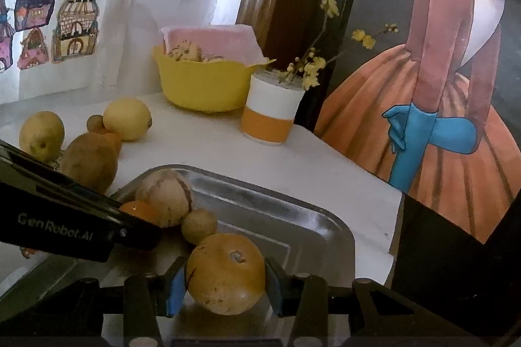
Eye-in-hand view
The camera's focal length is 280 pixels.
Checking: how far is the larger yellow-brown fruit at (88, 160) from my camera right now? Roughly is fine.
=> Roughly 201 mm
The orange-and-white cup at (271, 106) — how wide is it in reality? Roughly is fine.
=> Roughly 73 mm
i need the depth for the metal tray at (307, 239)
Roughly is fine.
=> Roughly 234 mm
What's the grasp width for the yellow-brown round fruit at (226, 268)? Roughly is fine.
=> Roughly 36 mm
